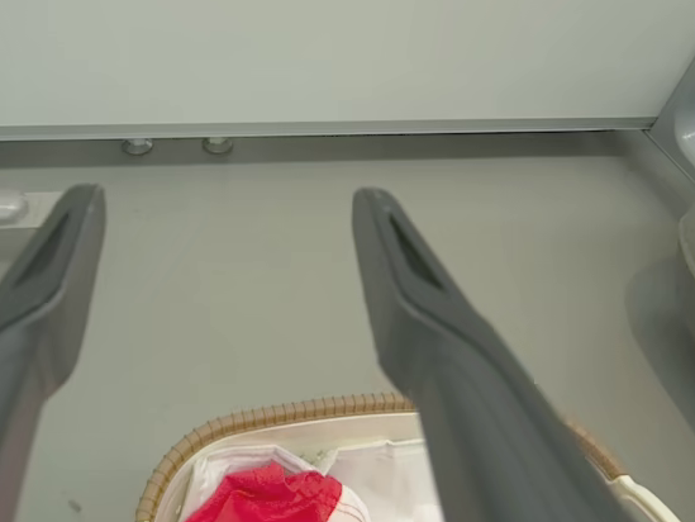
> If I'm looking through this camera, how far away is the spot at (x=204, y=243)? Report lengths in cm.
~66.5cm
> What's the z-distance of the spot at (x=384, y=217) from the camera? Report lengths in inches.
~4.0in
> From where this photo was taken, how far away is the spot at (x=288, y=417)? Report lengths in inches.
~15.9in
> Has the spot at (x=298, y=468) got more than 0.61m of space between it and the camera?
no
